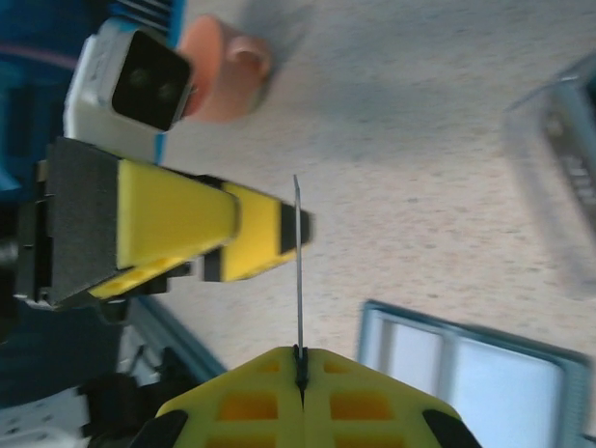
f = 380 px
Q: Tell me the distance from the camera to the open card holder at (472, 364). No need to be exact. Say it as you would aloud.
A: Twenty-four centimetres
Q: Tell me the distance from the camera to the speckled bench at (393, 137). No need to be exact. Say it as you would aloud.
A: Thirty-one centimetres
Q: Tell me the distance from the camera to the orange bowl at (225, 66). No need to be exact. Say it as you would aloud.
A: Thirty-nine centimetres
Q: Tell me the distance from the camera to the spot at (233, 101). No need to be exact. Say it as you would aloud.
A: Forty-three centimetres
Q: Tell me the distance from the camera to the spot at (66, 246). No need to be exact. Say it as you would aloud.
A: Thirteen centimetres
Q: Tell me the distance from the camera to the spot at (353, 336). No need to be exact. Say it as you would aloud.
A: Thirty-three centimetres
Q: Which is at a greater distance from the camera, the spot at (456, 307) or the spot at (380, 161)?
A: The spot at (380, 161)
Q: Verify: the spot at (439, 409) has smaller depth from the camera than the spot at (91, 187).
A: Yes
